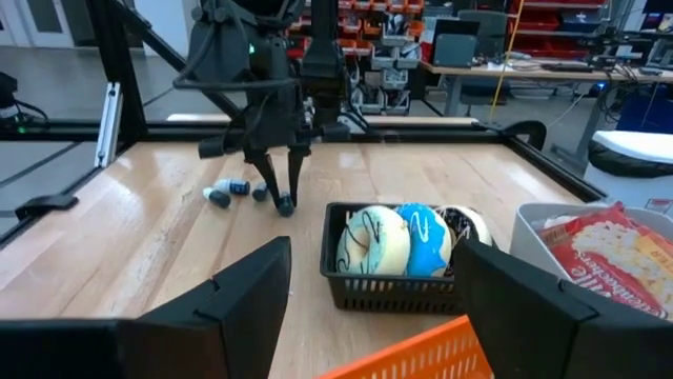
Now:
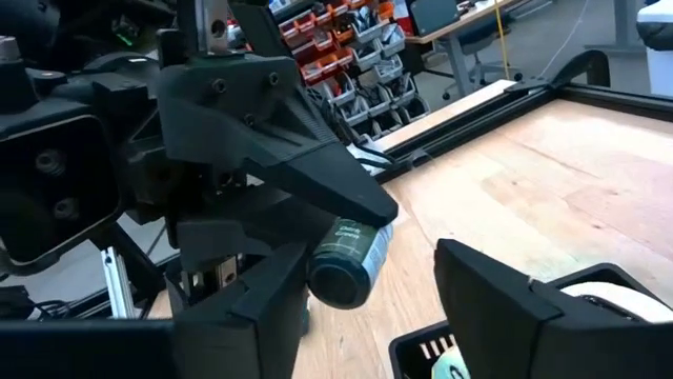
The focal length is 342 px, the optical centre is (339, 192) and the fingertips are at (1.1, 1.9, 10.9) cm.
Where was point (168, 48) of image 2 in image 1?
out of view
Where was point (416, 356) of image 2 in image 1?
[342, 217]
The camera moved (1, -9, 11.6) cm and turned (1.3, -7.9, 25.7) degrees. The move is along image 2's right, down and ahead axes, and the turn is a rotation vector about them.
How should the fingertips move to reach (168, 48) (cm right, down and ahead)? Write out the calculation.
Same point in image 1: out of view, so can't triangulate
Depth ≈ 11.0 cm
Right of the camera = (x - centre x) × depth / focal length = (168 - 339) × 11.0 / 342 = -5.5 cm
Down from the camera = (y - centre y) × depth / focal length = (48 - 192) × 11.0 / 342 = -4.6 cm
Offset = (right, down, depth) - fingertips = (-5.5, -4.6, 11.0) - (1.1, 1.9, 10.9) = (-6.6, -6.5, 0.1) cm
Is that point where the fingertips would close? no
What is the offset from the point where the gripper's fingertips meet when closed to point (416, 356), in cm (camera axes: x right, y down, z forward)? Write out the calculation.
Same point in image 1: (342, 217)
Lens distortion: small
With the camera's turn undone = (342, 217) rotated by (-1.3, 7.9, -25.7) degrees = (400, 211)
Parallax in y = 211 - 356 = -145 px
Pixels from centre = 211 - 192 = 19 px
Depth = (focal length × move down - pixels from centre × move ahead) / parallax = (342 × (-9) - 19 × 11.6) / (-145) = (-3078 - 220.4) / (-145) = -3298.4 / (-145) = 22.7 cm
Right of the camera = (x - centre x) × depth / focal length = (416 - 339) × 22.7 / 342 = 5.1 cm
Down from the camera = (y - centre y) × depth / focal length = (356 - 192) × 22.7 / 342 = 10.9 cm
Offset = (right, down, depth) - fingertips = (5.1, 10.9, 22.7) - (1.1, 1.9, 10.9) = (4.0, 9.0, 11.8) cm
Is that point where the fingertips would close? no
